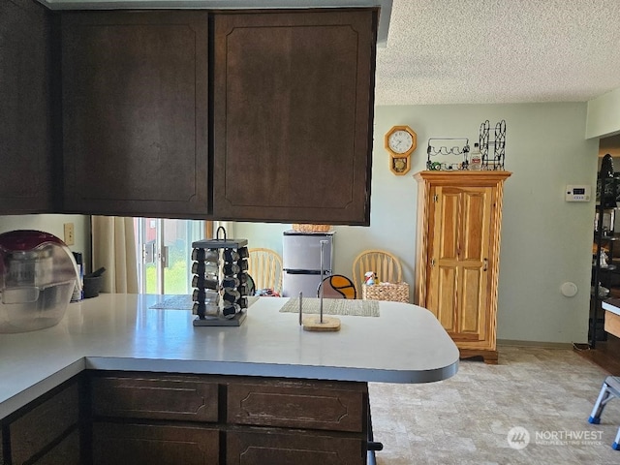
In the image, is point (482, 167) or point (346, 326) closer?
point (346, 326)

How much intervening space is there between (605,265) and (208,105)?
192 inches

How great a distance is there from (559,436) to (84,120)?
3.14 metres

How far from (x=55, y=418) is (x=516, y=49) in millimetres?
3138

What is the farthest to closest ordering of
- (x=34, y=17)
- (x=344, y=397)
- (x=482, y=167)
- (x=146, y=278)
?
(x=482, y=167) > (x=146, y=278) > (x=34, y=17) > (x=344, y=397)

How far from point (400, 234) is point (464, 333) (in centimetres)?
117

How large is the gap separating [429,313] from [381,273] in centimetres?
258

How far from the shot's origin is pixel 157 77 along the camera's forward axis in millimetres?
1728

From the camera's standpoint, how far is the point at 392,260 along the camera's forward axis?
4.55 meters

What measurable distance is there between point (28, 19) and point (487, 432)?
10.4 feet

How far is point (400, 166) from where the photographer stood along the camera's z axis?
14.7ft

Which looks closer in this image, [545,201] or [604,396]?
[604,396]

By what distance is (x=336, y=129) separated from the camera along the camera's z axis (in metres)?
1.66

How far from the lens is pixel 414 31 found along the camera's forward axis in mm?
2619

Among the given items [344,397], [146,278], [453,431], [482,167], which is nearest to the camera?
[344,397]

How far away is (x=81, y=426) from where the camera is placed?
1.45m

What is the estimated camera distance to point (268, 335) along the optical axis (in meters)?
1.62

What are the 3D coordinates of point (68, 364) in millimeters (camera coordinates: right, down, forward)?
(-729, 399, 1325)

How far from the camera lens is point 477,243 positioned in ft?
12.8

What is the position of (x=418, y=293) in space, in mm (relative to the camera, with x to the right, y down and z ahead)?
(1015, 569, 4129)

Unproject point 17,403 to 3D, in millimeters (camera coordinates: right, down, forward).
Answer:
(-744, 436, 1120)

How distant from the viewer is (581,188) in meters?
4.30

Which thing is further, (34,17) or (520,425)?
(520,425)
